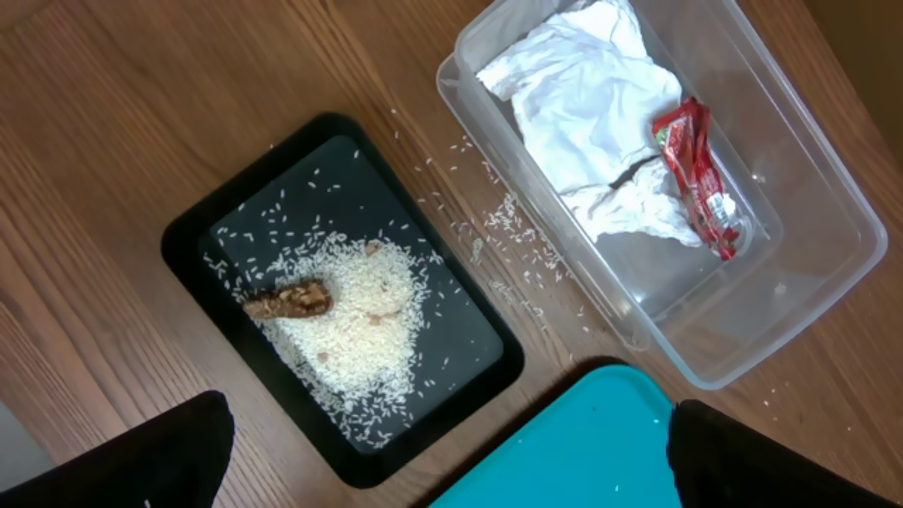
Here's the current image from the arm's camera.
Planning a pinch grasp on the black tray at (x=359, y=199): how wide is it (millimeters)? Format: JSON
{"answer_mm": 198}
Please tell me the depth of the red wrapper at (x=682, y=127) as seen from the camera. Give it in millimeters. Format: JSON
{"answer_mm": 382}
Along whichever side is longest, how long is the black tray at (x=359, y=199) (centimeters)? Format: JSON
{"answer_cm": 28.6}
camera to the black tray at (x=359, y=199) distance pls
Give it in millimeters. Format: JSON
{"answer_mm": 399}
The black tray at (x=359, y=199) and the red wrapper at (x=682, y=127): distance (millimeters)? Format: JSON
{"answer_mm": 280}
